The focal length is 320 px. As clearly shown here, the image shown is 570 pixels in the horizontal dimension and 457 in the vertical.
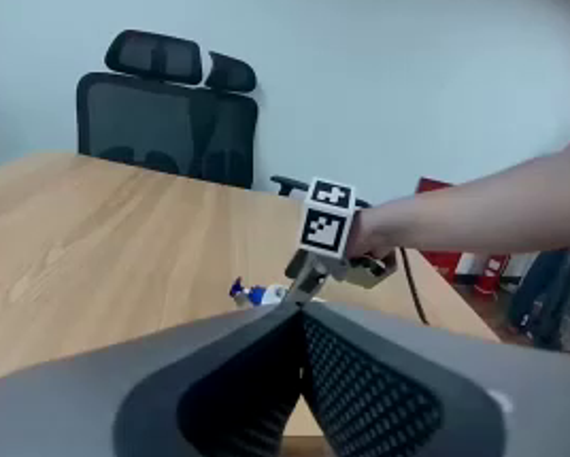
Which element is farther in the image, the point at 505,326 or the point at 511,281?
the point at 511,281

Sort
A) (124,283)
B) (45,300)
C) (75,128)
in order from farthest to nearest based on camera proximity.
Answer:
(75,128) > (124,283) > (45,300)

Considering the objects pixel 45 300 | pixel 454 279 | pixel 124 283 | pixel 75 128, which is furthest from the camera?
pixel 454 279

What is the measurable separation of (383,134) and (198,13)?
39.59 inches

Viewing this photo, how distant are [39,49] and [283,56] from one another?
1.16 metres

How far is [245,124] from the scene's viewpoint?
132.5 cm

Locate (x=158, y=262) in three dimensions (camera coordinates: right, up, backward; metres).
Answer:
(-0.221, -0.064, -0.562)

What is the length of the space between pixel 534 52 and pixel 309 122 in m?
1.28

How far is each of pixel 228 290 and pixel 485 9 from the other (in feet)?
5.43

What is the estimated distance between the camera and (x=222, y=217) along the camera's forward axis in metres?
0.76

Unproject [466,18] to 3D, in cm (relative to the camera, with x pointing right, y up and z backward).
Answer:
(86.0, 96.2, -115.7)

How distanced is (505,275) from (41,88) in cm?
272.5

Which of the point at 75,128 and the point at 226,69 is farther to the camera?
the point at 75,128

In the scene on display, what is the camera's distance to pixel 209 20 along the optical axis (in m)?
1.16

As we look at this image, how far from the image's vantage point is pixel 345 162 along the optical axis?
58.49 inches

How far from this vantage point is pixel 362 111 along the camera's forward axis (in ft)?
4.49

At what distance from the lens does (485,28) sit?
1.18m

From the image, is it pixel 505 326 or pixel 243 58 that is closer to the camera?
pixel 243 58

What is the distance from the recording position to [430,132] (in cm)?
142.7

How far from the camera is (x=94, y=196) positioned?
27.30 inches

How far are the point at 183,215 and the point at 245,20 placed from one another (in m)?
0.94

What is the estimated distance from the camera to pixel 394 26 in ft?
3.88

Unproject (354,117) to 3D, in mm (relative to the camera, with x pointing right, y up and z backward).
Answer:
(316, 501, -1384)
